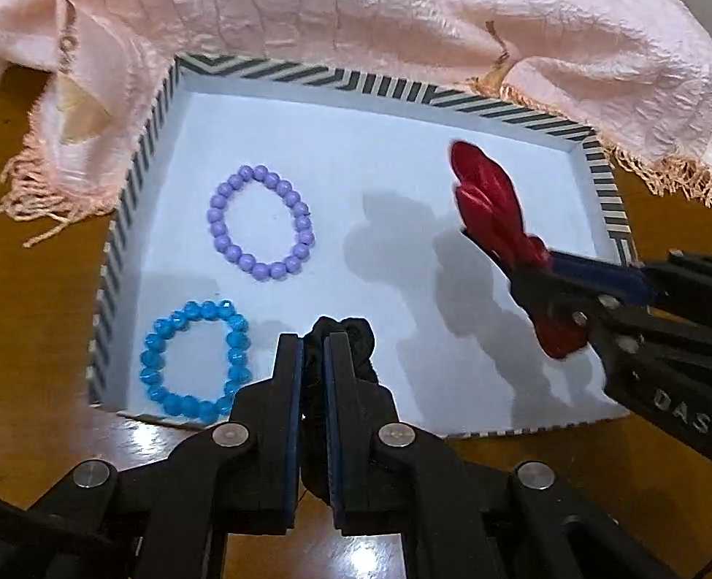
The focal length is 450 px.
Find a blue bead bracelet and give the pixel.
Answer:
(191, 359)

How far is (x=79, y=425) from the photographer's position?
198 mm

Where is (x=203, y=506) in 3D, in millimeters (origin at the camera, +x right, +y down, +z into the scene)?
(-23, 36, 64)

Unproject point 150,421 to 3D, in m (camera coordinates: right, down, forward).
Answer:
(-0.096, 0.066, 0.194)

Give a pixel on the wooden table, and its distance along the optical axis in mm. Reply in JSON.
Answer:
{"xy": [23, 326], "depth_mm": 208}

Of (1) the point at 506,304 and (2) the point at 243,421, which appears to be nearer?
(2) the point at 243,421

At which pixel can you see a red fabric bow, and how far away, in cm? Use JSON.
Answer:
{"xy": [494, 209], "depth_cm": 18.1}

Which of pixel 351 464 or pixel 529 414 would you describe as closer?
pixel 351 464

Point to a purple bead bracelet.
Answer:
[261,224]

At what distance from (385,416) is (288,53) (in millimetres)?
294

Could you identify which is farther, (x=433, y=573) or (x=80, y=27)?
(x=80, y=27)

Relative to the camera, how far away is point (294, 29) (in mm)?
275

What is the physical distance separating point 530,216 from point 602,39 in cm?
17.9

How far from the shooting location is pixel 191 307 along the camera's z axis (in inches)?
8.91

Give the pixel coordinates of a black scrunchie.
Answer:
(360, 339)

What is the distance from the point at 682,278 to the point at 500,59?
0.275 metres

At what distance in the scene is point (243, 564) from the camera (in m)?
0.193

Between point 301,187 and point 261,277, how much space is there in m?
0.067

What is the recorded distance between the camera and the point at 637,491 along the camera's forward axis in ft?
0.822

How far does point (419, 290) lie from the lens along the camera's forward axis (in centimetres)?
26.7

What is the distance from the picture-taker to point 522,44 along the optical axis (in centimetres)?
33.6

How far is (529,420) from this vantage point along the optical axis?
253mm
